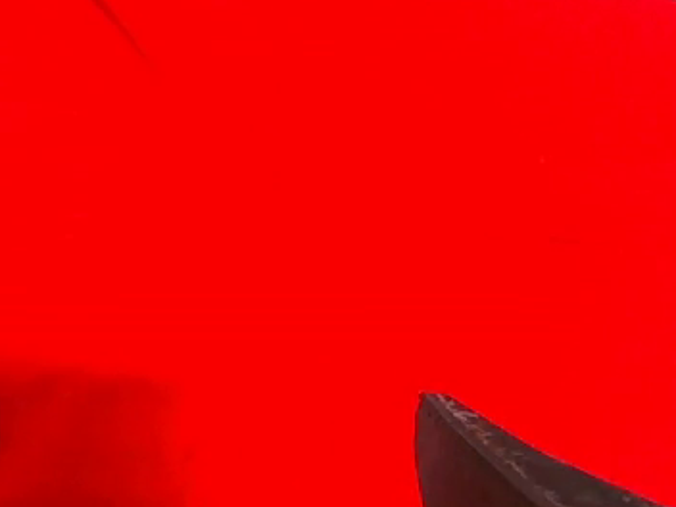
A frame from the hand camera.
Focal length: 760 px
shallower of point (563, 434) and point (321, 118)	point (321, 118)
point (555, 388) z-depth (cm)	33.7
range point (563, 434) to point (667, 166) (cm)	12.4
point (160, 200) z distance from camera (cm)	25.6
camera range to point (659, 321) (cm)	36.0
